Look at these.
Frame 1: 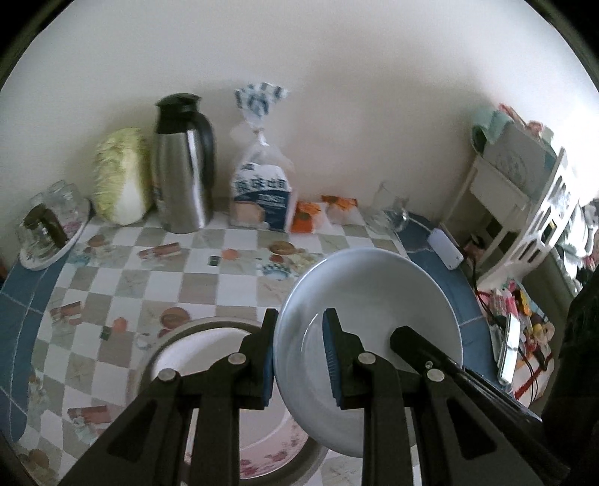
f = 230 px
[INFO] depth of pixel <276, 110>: 40.8 centimeters
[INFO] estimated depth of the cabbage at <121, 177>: 32.0 centimeters
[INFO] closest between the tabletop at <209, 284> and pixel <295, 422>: pixel <295, 422>
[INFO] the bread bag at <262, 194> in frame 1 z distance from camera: 41.6 centimeters
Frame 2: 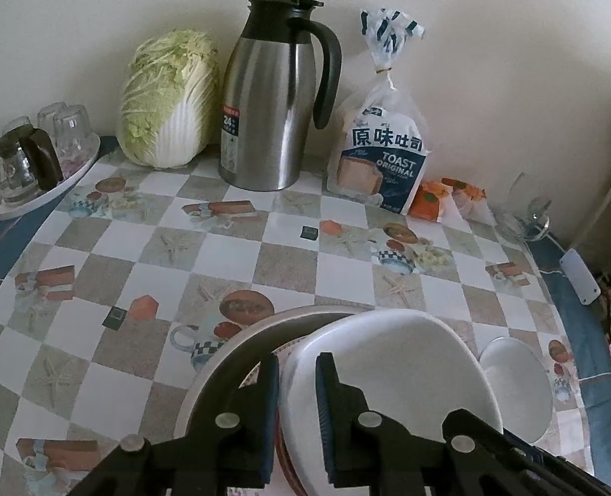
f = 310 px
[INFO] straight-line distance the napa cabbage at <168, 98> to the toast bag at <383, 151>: 28.9 centimeters
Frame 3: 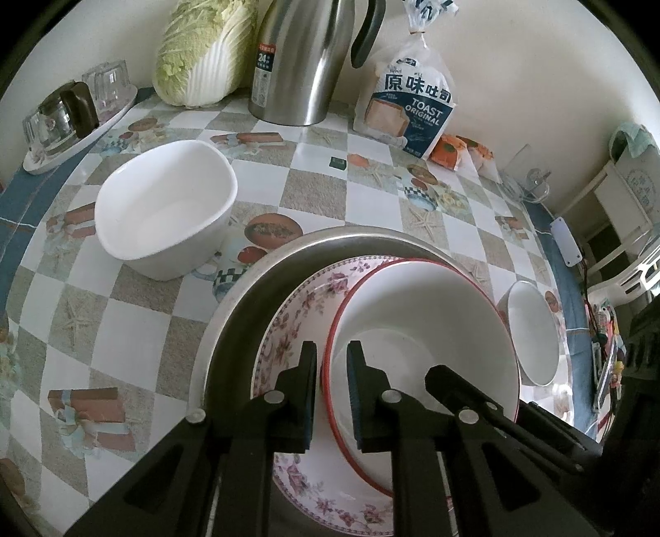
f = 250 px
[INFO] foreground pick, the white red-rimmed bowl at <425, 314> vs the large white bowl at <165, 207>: the white red-rimmed bowl
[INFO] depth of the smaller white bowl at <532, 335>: 22.0 centimeters
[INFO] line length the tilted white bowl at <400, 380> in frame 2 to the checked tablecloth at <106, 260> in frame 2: 32.1 centimeters
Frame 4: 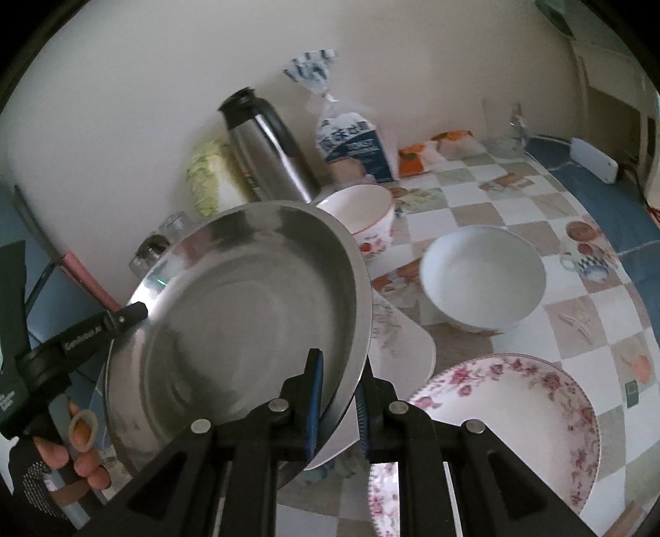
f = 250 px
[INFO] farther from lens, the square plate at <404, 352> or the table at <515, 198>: the table
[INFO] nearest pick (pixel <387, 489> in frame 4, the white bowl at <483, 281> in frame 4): pixel <387, 489> in frame 4
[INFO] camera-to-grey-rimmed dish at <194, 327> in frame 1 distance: 25.7 centimeters
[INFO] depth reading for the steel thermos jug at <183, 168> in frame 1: 35.9 centimeters
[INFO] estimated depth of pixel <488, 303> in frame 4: 20.2 centimeters
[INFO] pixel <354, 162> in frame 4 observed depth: 41.5 centimeters
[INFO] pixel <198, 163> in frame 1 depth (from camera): 37.1 centimeters
